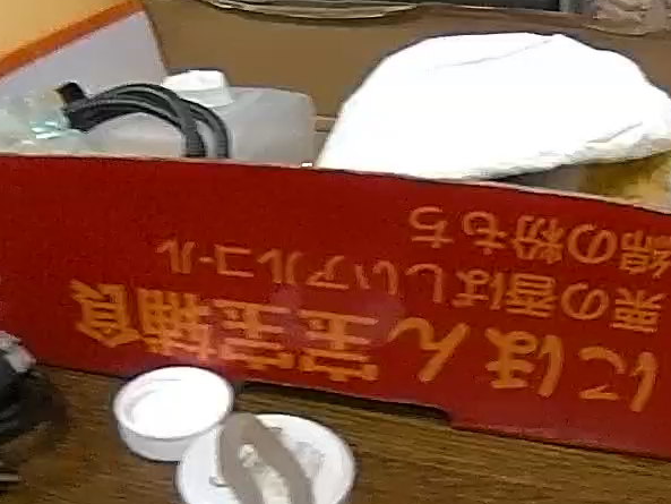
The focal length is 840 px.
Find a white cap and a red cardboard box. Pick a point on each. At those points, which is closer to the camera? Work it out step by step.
White cap: at (166, 410), depth: about 21.4 cm
Red cardboard box: at (569, 318), depth: about 18.4 cm
Depths: 18.4 < 21.4
Closer to the camera: red cardboard box
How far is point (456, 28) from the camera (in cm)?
35.9
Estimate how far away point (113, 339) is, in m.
0.230
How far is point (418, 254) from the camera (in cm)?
18.6
